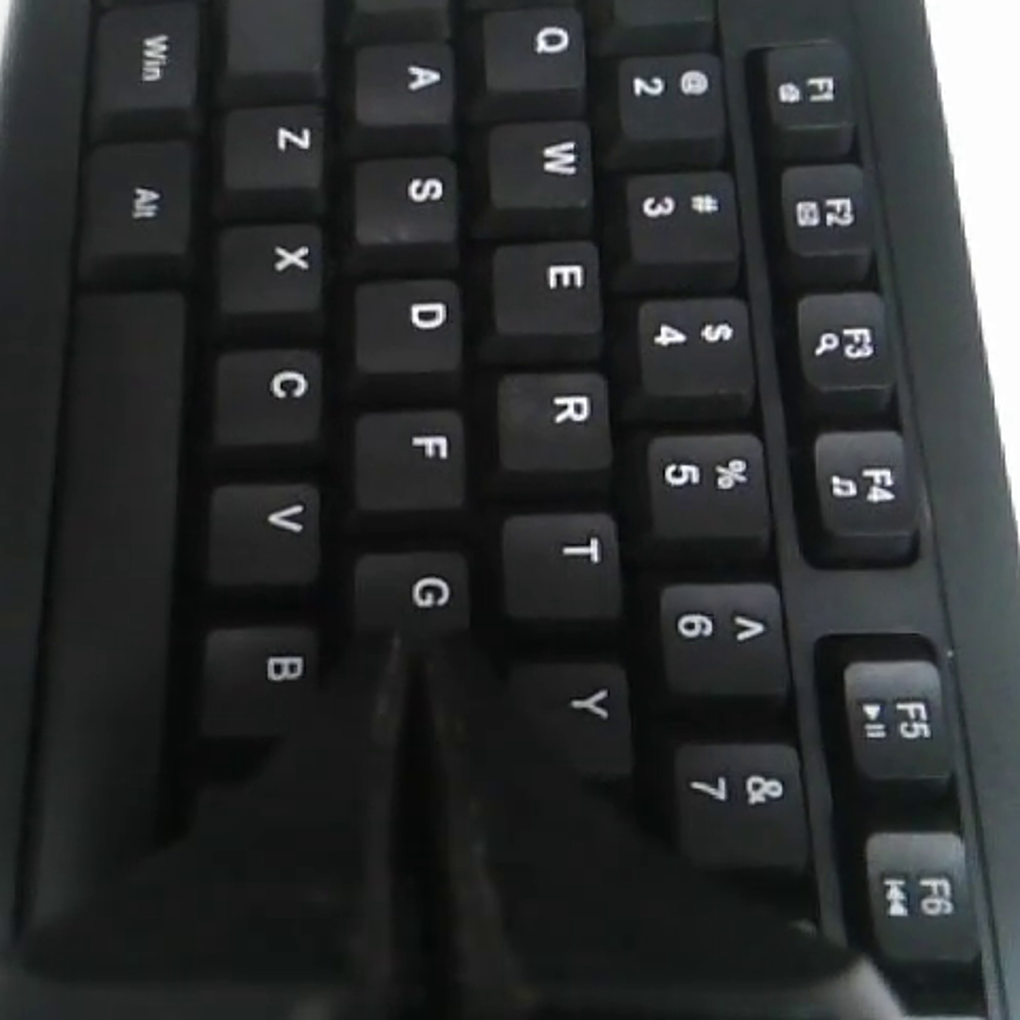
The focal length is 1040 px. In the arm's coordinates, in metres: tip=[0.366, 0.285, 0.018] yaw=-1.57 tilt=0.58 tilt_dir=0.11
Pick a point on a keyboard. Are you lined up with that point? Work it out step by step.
Keyboard: pixel (532, 328)
Going straight down, the gripper lands at: (415, 756)
Gap right in the image: about 0.015 m
Gap up in the image: about 0.055 m
Image right, in the arm's axes = (cos(yaw), sin(yaw)) = (cos(-1.57), sin(-1.57)) = (0.001, -1.000)
Image up, in the arm's axes = (-sin(yaw), cos(yaw)) = (1.000, 0.001)
Move = gap right * image right + gap up * image up = 0.015 * (0.001, -1.000) + 0.055 * (1.000, 0.001) = (0.055, -0.015) m
Target = tip + move = (0.366, 0.285) + (0.055, -0.015) = (0.421, 0.270) m
Distance to move = sqrt(0.055^2 + (-0.015)^2) = 0.057 m
Lined up (within 0.02 m)? 0.057 >= 0.02, so no
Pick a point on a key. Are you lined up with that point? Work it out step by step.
Key: pixel (139, 185)
Going straight down, the gripper lands at: (415, 756)
Gap right in the image: about -0.041 m
Gap up in the image: about 0.078 m
Image right, in the arm's axes = (cos(yaw), sin(yaw)) = (cos(-1.57), sin(-1.57)) = (0.001, -1.000)
Image up, in the arm's axes = (-sin(yaw), cos(yaw)) = (1.000, 0.001)
Move = gap right * image right + gap up * image up = -0.041 * (0.001, -1.000) + 0.078 * (1.000, 0.001) = (0.078, 0.041) m
Target = tip + move = (0.366, 0.285) + (0.078, 0.041) = (0.444, 0.326) m
Distance to move = sqrt(0.078^2 + 0.041^2) = 0.088 m
Lined up (within 0.02 m)? 0.088 >= 0.02, so no
